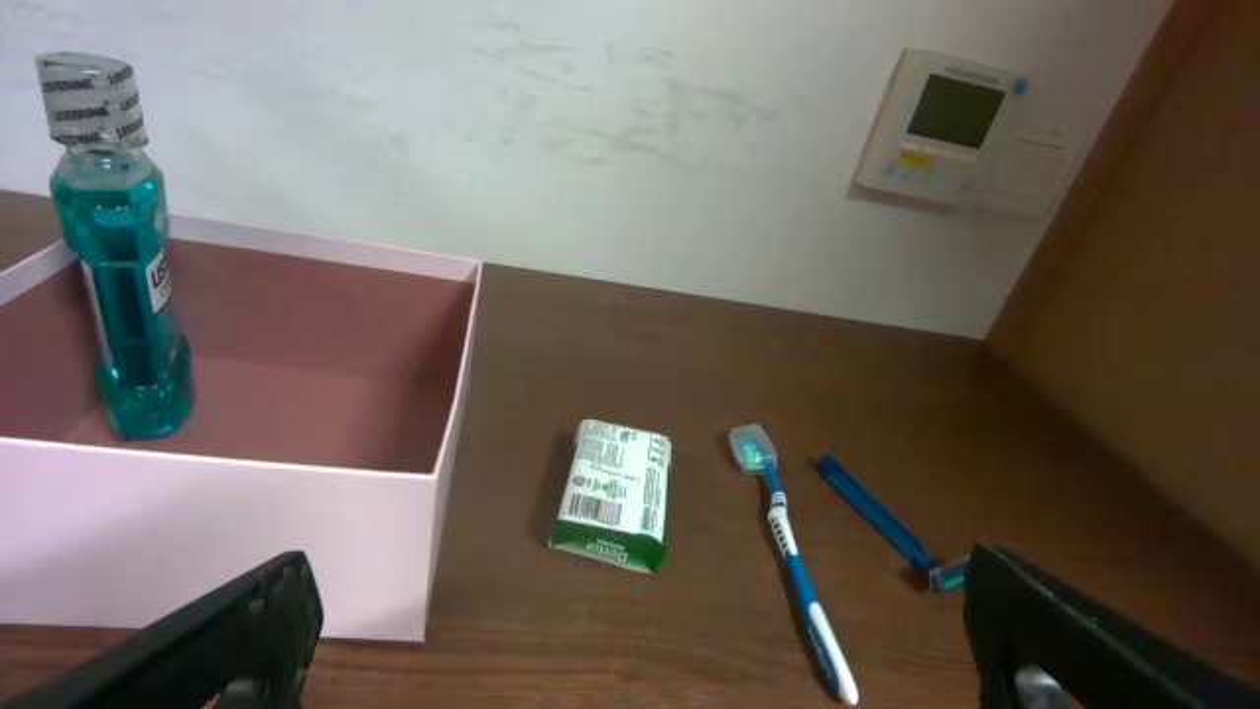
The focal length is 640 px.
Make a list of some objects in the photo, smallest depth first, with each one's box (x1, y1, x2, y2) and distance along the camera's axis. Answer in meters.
- teal mouthwash bottle: [37, 53, 193, 439], 0.268 m
- blue razor: [819, 455, 969, 593], 0.356 m
- white box: [0, 219, 480, 642], 0.404 m
- blue white toothbrush: [728, 423, 858, 705], 0.413 m
- white wall control panel: [856, 49, 1028, 205], 0.589 m

